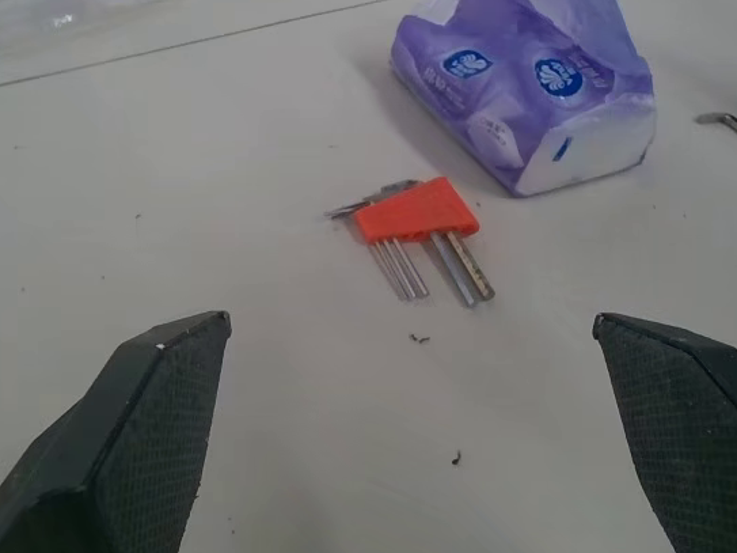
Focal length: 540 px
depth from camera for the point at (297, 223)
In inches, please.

8.4

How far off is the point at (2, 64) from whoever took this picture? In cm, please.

24.4

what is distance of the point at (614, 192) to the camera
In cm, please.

27.0

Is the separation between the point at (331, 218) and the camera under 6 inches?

no

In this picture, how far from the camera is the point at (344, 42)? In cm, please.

31.6

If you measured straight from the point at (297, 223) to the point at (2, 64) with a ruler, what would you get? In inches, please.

6.4

